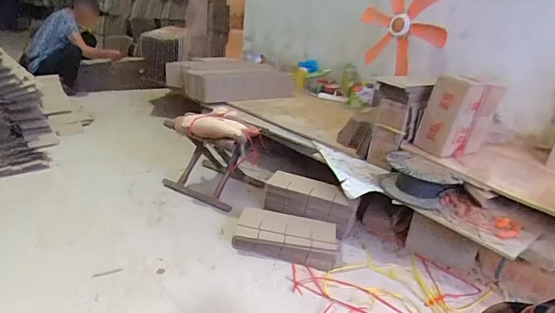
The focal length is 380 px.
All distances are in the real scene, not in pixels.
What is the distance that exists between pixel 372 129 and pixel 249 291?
0.771 meters

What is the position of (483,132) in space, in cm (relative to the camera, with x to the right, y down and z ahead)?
(86.1, -9.9, 158.5)

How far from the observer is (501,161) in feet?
4.598

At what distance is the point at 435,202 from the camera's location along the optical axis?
121.6 cm

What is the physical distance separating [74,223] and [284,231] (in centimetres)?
71.2

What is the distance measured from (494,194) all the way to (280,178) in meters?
0.721

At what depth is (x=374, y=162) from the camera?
1.487 meters

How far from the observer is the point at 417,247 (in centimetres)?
132.9

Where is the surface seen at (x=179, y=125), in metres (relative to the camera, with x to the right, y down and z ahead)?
(-0.381, -0.121, 1.474)

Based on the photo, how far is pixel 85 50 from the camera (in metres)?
2.413

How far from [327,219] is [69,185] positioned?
1032 mm

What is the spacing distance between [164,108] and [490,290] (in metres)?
1.948

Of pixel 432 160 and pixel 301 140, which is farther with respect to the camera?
pixel 301 140

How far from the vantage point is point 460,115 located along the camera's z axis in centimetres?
130.7

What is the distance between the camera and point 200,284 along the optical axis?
1.110 m

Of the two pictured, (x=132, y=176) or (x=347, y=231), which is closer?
(x=347, y=231)

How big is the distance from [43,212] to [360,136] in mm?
1220

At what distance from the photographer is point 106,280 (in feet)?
3.508

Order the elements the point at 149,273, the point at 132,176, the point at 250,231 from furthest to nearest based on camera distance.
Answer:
the point at 132,176 > the point at 250,231 > the point at 149,273

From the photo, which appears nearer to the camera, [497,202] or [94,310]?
[94,310]

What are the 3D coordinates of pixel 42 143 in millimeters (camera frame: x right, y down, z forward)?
(-1094, -60, 1766)

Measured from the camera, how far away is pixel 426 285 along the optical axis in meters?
1.214

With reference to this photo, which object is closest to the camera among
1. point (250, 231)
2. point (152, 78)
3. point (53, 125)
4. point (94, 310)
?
point (94, 310)
